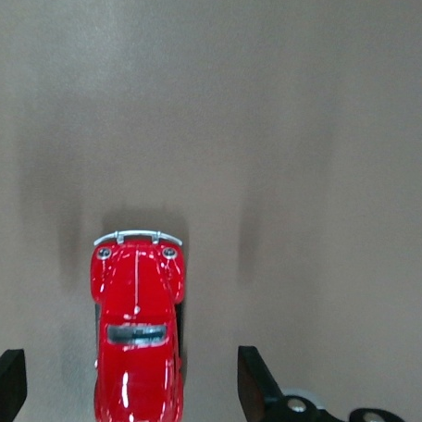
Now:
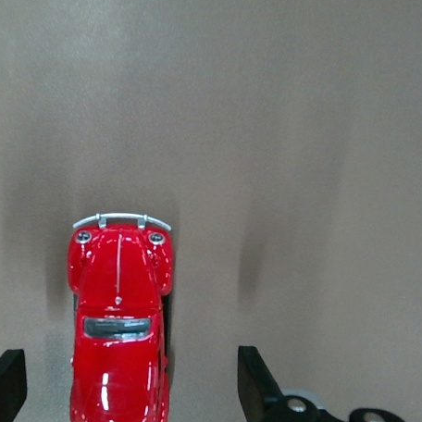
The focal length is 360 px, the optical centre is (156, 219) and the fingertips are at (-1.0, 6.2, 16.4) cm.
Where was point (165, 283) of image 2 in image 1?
[178, 292]
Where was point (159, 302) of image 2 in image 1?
[173, 309]
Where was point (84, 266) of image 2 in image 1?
[106, 279]
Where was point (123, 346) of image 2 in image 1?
[142, 350]
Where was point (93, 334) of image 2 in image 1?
[115, 340]
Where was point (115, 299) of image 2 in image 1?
[134, 308]
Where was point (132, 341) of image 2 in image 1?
[150, 346]
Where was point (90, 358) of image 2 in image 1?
[112, 361]
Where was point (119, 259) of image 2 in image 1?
[137, 272]
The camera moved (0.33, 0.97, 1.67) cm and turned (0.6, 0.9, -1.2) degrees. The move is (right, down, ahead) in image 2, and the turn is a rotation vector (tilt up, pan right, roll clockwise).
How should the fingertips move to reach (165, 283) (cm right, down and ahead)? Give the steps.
Match in image 1: (178, 292)
Lens distortion: small, but the parallax is too slight for a reliable depth
Estimated depth ~ 15.6 cm
Right of the camera = (x - centre x) * depth / focal length = (165 - 156) * 15.6 / 360 = 0.4 cm
Down from the camera = (y - centre y) * depth / focal length = (283 - 219) * 15.6 / 360 = 2.8 cm
From the fingertips = (right, down, depth) - fingertips = (0.4, 2.8, 15.6) - (-1.0, 6.2, 16.4) = (1.4, -3.4, -0.8) cm
Is that point where the fingertips would close? no
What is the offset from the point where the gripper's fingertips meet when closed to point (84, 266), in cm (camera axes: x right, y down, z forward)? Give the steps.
Match in image 1: (106, 279)
Lens distortion: small, but the parallax is too slight for a reliable depth
Estimated depth ~ 15.1 cm
Right of the camera = (x - centre x) * depth / focal length = (84 - 156) * 15.1 / 360 = -3.0 cm
Down from the camera = (y - centre y) * depth / focal length = (266 - 219) * 15.1 / 360 = 2.0 cm
From the fingertips = (right, down, depth) - fingertips = (-3.0, 2.0, 15.1) - (-1.0, 6.2, 16.4) = (-2.0, -4.2, -1.3) cm
Is that point where the fingertips would close? no
